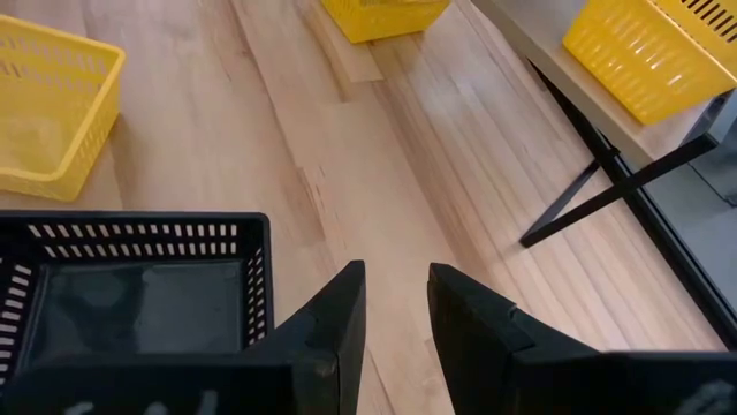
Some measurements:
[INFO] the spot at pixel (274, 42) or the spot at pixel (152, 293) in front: spot at pixel (152, 293)
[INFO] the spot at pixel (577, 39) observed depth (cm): 27.5
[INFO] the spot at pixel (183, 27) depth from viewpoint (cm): 36.7
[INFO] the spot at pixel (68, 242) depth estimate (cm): 22.9
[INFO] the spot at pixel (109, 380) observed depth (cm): 3.5
